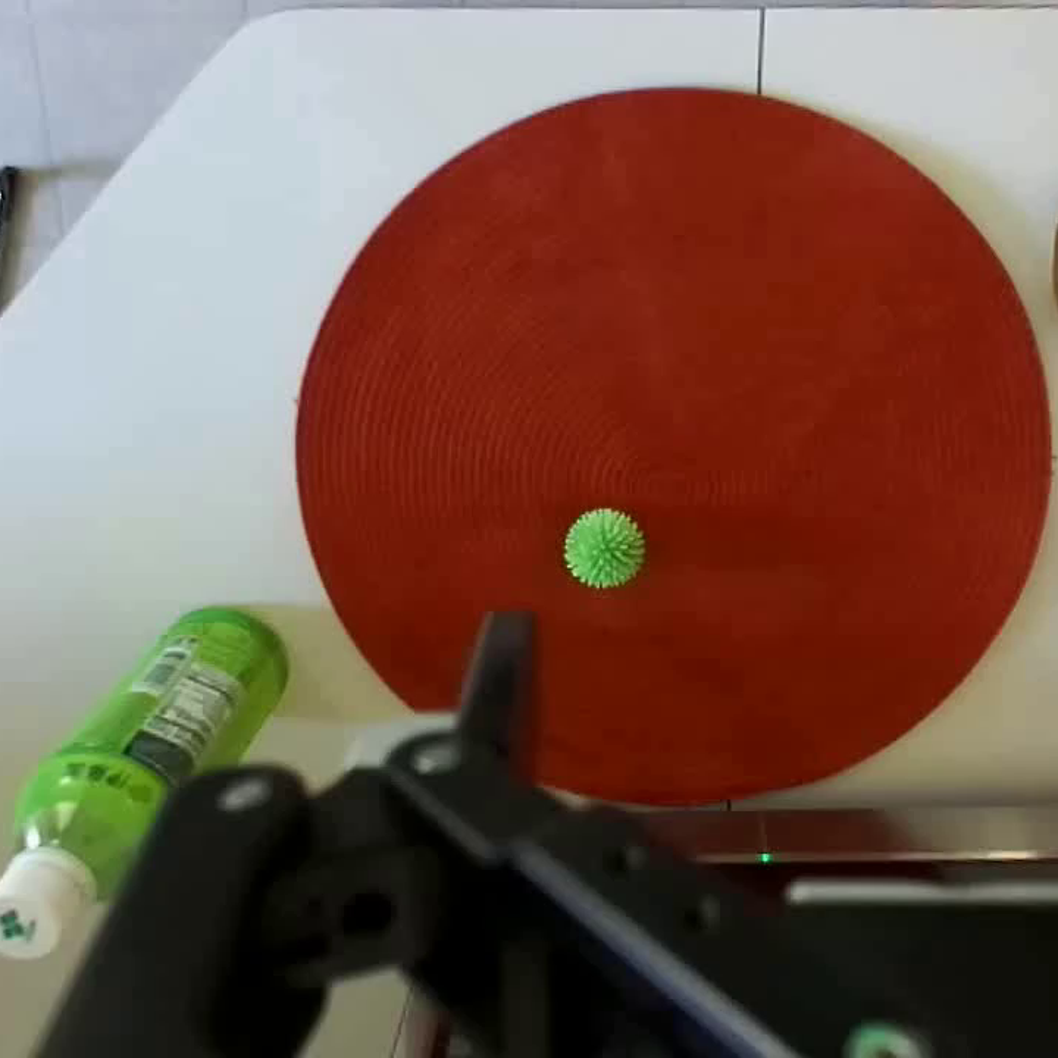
The estimated width of the green ball @ column 603, row 538 is 38 millimeters.
A string stretched from the green ball @ column 603, row 538 to the green bottle @ column 172, row 729 would measure 207 millimeters.
Looking through the camera, the green bottle @ column 172, row 729 is about 463 millimeters away.
The green ball @ column 603, row 538 has a depth from the camera of 513 millimeters.
